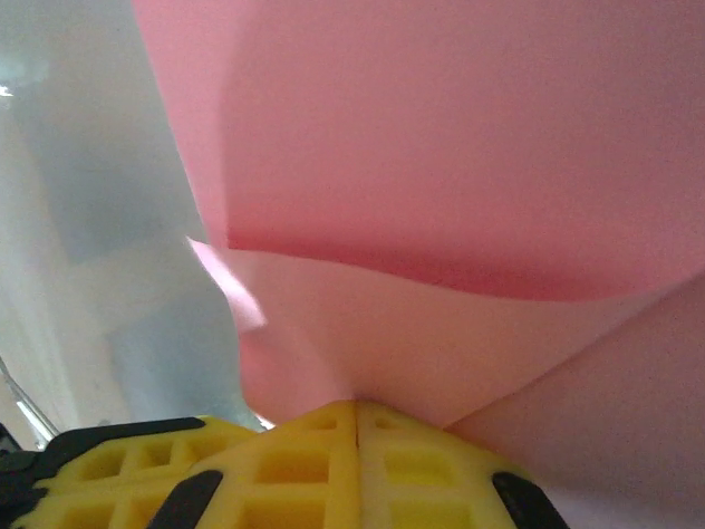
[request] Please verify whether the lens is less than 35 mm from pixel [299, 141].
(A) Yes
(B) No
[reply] B
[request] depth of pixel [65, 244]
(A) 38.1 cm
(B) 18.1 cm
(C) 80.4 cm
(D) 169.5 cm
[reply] B
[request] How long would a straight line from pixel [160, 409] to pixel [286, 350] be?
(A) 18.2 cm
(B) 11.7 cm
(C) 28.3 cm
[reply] B
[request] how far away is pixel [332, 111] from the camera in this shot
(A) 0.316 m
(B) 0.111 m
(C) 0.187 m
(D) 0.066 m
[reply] D
